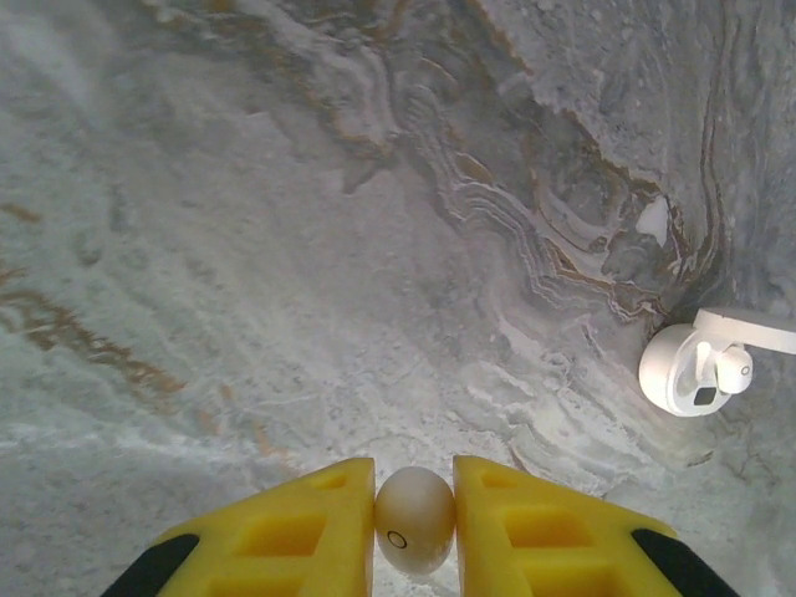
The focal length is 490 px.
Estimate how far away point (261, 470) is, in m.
0.140
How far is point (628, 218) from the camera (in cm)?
19.0
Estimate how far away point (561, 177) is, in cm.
16.9
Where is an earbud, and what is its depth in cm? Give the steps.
Pixel: (734, 363)
Endpoints: (715, 370), (751, 370)
Apparent size = 751 - 715 = 36 px
Real size: about 1.5 cm
Depth = focal length * real size / apparent size = 490 * 1.5 / 36 = 20.4 cm
